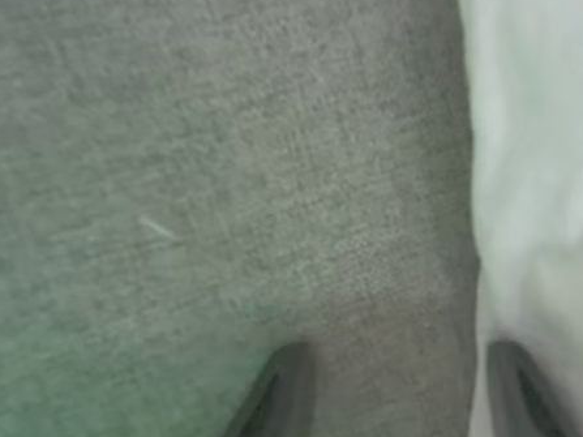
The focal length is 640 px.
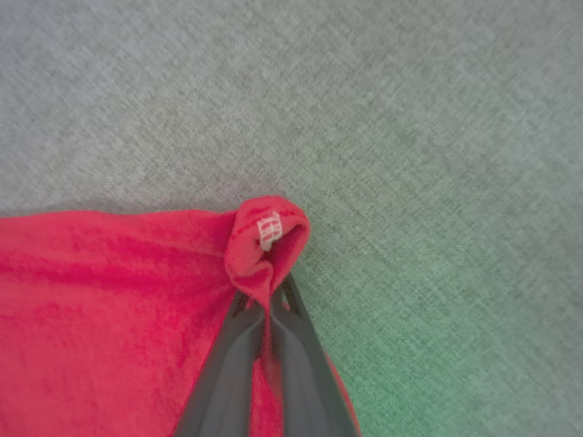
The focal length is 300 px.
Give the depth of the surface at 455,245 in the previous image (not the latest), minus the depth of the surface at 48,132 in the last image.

2.7 cm.

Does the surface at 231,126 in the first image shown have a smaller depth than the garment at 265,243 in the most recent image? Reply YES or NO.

NO.

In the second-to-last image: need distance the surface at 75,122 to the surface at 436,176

5.5 cm.

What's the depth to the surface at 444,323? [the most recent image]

9.2 cm.

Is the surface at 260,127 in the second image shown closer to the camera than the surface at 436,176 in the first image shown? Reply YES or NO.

YES.

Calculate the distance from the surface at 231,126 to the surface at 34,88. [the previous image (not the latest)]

2.6 cm.

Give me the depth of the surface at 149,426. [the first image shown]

9.6 cm.

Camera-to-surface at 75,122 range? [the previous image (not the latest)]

9.5 cm.

